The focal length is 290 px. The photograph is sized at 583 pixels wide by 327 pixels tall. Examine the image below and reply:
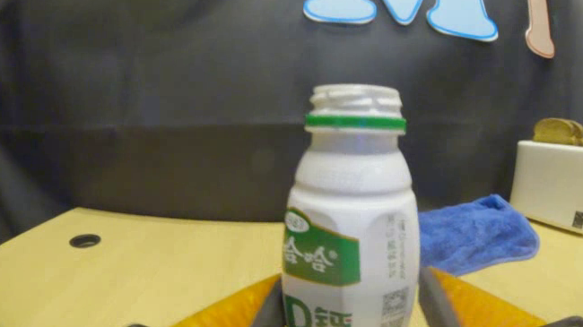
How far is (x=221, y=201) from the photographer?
0.477 m

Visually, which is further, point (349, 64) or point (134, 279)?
point (349, 64)

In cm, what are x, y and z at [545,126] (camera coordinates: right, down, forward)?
(48.3, -7.7, 38.6)

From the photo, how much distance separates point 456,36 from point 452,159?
0.889 feet

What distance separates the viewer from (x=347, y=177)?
98 millimetres

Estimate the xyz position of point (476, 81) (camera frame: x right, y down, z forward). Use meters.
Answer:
(0.342, -0.177, 0.434)

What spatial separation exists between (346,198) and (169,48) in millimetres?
452

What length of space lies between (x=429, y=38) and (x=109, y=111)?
58.8 cm

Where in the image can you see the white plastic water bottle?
(352, 253)

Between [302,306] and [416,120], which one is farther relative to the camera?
[416,120]

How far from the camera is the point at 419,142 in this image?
455mm

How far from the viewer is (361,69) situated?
0.427m

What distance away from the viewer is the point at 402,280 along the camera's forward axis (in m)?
0.100

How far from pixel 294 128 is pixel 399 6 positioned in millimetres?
307

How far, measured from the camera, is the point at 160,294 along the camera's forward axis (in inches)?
10.51

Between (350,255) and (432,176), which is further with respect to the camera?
(432,176)

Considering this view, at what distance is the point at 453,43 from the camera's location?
16.53 inches

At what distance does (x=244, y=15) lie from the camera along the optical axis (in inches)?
16.04
